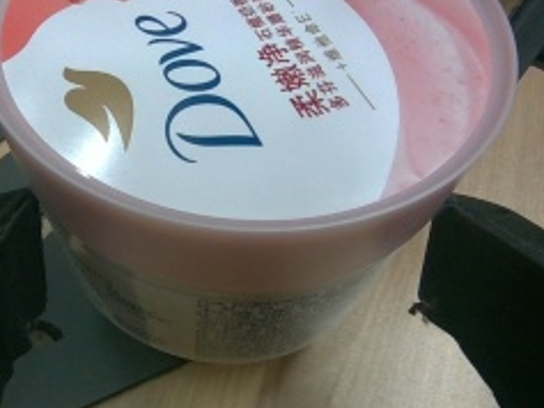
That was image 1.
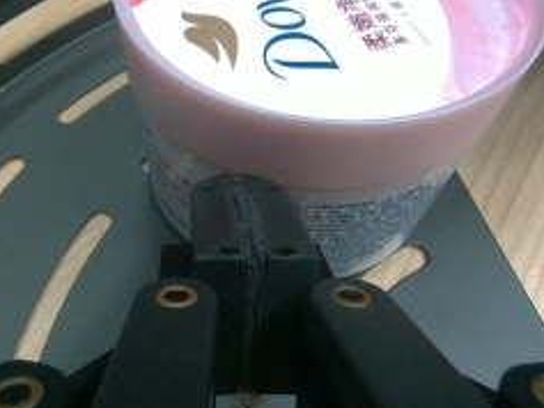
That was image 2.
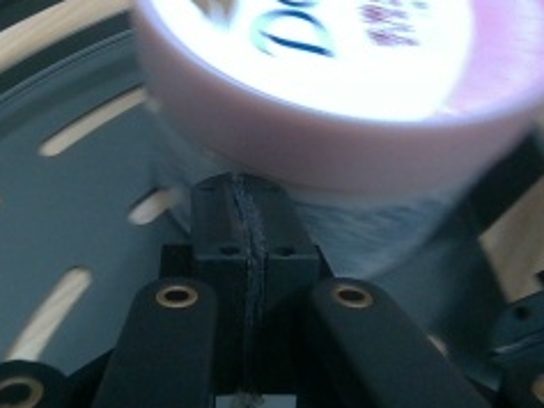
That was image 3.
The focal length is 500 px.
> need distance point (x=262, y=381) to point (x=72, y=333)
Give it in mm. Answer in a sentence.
The actual distance between point (x=262, y=381) and point (x=72, y=333) is close to 70mm.
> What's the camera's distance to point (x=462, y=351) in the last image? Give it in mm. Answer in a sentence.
Seen from the camera, point (x=462, y=351) in the last image lies at a depth of 142mm.
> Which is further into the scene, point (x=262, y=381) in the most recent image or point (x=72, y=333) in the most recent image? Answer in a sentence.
In terms of distance to the camera, between point (x=262, y=381) in the most recent image and point (x=72, y=333) in the most recent image the larger belongs to point (x=72, y=333) in the most recent image.
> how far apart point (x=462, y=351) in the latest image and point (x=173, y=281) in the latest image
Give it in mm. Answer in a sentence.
Measured in 3D, the distance from point (x=462, y=351) in the latest image to point (x=173, y=281) in the latest image is 98mm.
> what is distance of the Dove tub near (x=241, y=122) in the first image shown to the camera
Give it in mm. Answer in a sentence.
Relative to the camera, the Dove tub near (x=241, y=122) in the first image shown sits at a depth of 70mm.
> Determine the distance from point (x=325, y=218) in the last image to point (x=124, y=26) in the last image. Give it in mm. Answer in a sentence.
Taking depth into account, point (x=325, y=218) in the last image and point (x=124, y=26) in the last image are 126mm apart.
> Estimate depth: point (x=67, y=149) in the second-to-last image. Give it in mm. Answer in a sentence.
Point (x=67, y=149) in the second-to-last image has a depth from the camera of 169mm.
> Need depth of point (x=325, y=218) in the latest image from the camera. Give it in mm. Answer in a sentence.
The depth of point (x=325, y=218) in the latest image is 109mm.
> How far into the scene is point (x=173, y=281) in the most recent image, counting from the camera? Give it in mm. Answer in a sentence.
The camera sees point (x=173, y=281) in the most recent image at a depth of 73mm.
